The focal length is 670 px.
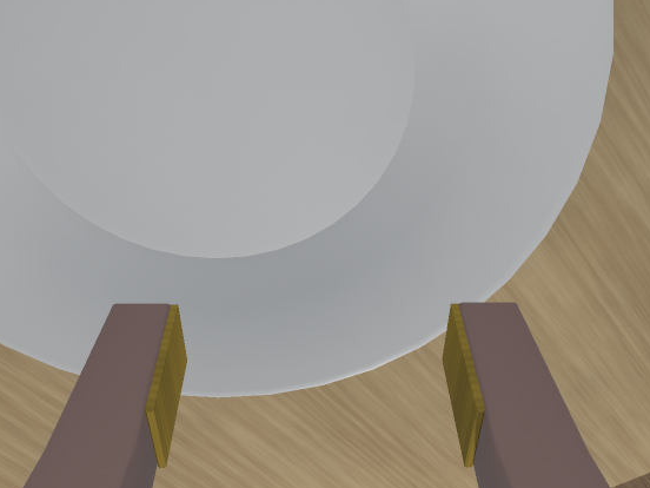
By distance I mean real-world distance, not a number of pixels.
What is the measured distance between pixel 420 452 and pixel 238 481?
0.248 feet

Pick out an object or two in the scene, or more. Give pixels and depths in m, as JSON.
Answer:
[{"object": "plate", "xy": [253, 143], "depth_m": 0.182}]

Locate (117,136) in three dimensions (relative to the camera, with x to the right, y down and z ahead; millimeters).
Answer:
(-56, -29, 179)

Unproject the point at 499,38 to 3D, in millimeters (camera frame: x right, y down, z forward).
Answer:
(41, -48, 158)

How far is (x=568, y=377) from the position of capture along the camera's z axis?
0.806 ft

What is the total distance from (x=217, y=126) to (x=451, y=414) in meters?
0.14

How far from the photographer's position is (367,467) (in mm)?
274

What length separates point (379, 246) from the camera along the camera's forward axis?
0.647 ft

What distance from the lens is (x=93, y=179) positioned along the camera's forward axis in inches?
7.37

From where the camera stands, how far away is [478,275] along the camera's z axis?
0.624 feet

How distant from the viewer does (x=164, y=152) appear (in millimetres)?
183

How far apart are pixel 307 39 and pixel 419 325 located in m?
0.09

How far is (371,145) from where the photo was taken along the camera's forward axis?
183 mm

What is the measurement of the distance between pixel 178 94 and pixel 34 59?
0.119 ft

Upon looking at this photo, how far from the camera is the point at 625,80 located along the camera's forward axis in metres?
0.18
